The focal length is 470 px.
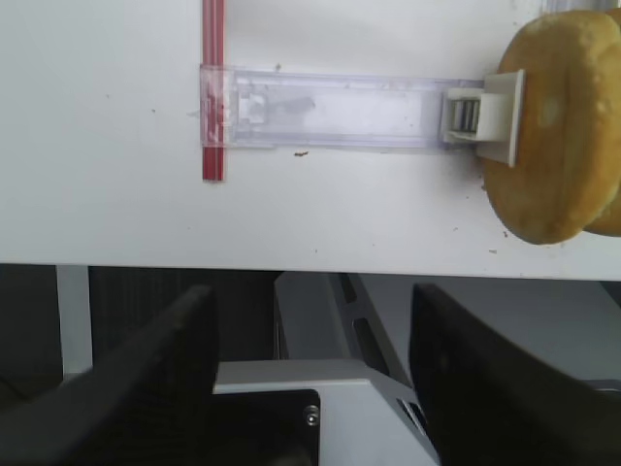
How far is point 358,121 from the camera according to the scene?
0.242m

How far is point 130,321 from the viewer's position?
1.012 m

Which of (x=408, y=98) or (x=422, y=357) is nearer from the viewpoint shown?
(x=422, y=357)

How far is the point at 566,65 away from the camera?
0.552ft

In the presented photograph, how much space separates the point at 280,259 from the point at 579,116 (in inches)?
6.07

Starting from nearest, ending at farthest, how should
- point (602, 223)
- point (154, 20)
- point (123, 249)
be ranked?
point (602, 223) < point (154, 20) < point (123, 249)

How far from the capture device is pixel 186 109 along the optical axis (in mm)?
235

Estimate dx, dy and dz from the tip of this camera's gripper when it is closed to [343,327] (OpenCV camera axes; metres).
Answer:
(0.045, 0.141, 0.561)

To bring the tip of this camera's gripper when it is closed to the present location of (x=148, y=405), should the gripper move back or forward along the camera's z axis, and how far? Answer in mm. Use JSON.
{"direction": "back", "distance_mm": 47}

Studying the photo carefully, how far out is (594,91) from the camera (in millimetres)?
154

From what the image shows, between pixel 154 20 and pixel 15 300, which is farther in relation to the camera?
pixel 15 300

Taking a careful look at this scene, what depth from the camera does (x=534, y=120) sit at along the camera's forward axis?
189 mm

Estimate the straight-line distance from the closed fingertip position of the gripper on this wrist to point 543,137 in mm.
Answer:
121

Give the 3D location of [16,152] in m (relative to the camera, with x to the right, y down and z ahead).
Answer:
(-0.144, -0.028, 0.234)

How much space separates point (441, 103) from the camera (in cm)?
24.2

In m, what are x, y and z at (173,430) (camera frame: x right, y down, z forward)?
(-0.025, 0.040, 0.087)

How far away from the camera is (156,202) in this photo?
244mm

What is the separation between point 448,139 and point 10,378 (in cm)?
113.3

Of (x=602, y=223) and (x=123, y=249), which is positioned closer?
(x=602, y=223)

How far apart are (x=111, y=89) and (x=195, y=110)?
1.59 inches

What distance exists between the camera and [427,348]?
10.5 centimetres

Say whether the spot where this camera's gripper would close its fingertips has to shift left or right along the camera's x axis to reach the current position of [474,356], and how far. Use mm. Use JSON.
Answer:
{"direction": "right", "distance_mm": 27}

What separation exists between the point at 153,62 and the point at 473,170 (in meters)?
0.170

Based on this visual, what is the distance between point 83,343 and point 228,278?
13.09 inches

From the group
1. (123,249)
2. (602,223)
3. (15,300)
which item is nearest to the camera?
(602,223)

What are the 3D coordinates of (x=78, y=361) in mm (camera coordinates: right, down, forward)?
(-499, 323, 1023)

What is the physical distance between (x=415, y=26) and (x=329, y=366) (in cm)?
18.0
